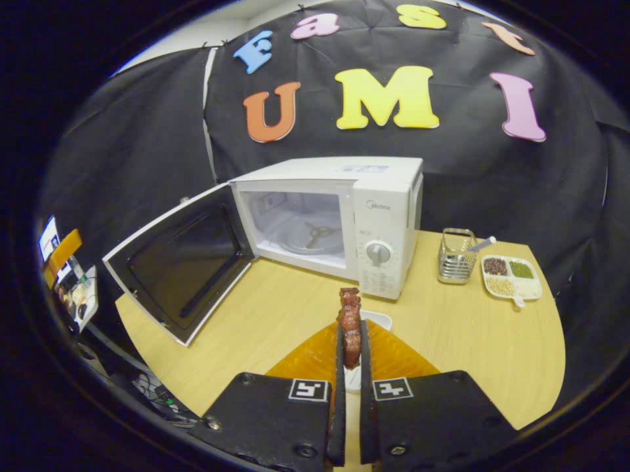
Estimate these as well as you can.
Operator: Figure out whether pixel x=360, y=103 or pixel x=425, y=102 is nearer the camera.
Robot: pixel x=425, y=102
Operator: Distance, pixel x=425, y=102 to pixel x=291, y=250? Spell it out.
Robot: six hundred sixty-three millimetres
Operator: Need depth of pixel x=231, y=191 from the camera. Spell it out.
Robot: four hundred eighty millimetres
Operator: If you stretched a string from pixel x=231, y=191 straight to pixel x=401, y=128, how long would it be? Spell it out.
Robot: five hundred fifty-seven millimetres
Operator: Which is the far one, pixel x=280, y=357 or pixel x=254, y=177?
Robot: pixel x=254, y=177
